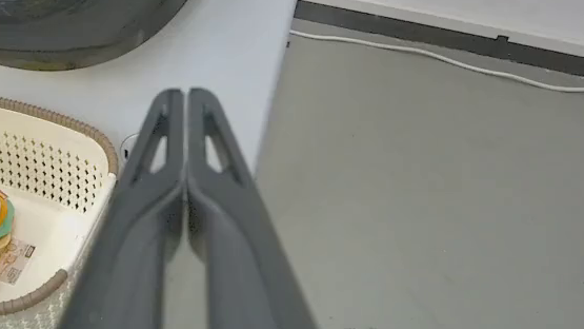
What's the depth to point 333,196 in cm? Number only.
78.8

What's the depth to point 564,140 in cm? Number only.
96.6

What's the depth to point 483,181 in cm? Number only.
86.6

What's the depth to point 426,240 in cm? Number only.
77.2

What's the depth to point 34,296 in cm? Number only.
43.9

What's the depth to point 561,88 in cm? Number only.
105.9

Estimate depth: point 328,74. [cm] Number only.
97.5

